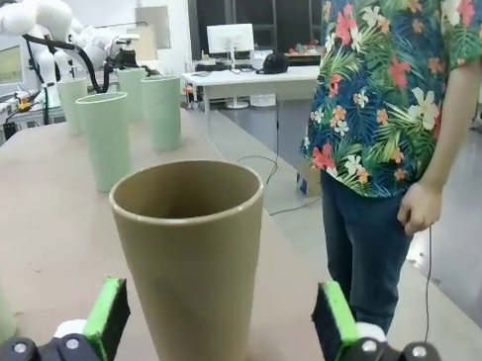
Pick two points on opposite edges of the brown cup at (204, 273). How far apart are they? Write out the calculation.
Physical size ~ 7.2 cm
Edges: (138, 293), (258, 258)
Size in the image = sqrt((258 - 138)**2 + (293 - 258)**2) = 125 px
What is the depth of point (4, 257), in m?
0.427
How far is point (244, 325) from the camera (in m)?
0.217
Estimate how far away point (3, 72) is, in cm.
293.0
